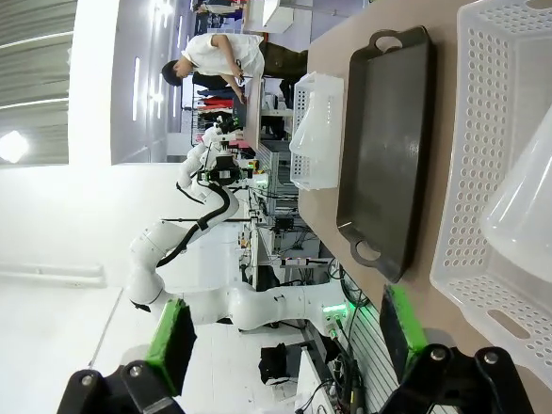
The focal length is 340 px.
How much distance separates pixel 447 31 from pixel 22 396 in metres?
3.751

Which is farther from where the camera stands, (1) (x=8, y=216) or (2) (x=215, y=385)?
(1) (x=8, y=216)

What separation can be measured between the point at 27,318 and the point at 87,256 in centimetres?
127.9

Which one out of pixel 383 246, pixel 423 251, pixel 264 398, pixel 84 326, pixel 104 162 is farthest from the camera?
pixel 104 162

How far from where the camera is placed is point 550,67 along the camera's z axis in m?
0.229

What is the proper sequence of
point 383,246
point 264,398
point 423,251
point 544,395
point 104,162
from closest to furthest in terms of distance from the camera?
point 544,395
point 423,251
point 383,246
point 264,398
point 104,162

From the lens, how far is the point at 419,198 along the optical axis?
46.6cm

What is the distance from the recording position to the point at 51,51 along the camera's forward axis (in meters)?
3.574

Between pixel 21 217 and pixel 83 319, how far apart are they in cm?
175.6

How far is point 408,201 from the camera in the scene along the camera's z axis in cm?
50.3

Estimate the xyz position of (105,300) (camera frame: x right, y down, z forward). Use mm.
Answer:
(-2300, 1233, 4058)

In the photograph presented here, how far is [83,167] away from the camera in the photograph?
3943 mm

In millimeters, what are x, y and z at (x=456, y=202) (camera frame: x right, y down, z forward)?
(180, -6, 308)

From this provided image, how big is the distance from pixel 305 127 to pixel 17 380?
355.9cm

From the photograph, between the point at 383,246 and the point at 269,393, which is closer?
the point at 383,246

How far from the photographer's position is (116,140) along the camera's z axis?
418.7 centimetres

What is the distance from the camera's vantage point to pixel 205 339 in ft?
12.088

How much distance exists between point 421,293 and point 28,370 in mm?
3742

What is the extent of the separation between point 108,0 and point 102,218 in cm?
290.9

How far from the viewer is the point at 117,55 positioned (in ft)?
12.460

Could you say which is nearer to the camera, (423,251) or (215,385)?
(423,251)

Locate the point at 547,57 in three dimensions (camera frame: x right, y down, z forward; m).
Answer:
(0.261, -0.149, 0.230)

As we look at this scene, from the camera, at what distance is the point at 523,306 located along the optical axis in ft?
0.844
